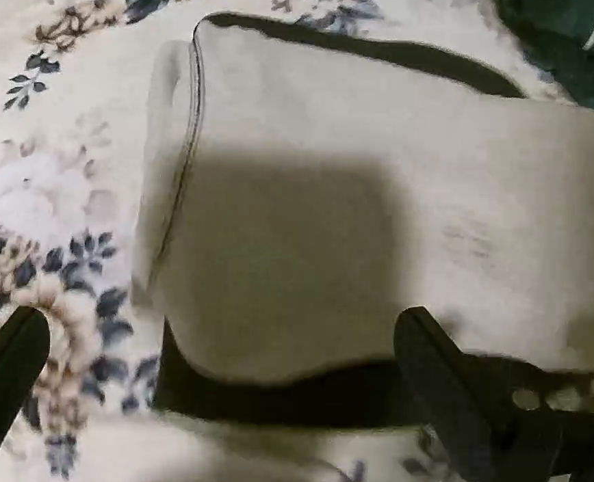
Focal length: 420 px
Q: What's the z-distance of the surface at x=53, y=143 from the camera?
(1) 55cm
(2) 33cm
A: (2)
Q: Along the camera's optical axis, how much farther is the surface at x=143, y=146 than the surface at x=369, y=312?
(1) 15cm
(2) 30cm
A: (1)
Q: Please determine how far apart the surface at x=53, y=143 and the surface at x=143, y=146 are.
(1) 75cm
(2) 37cm
(3) 9cm
(4) 18cm
A: (3)
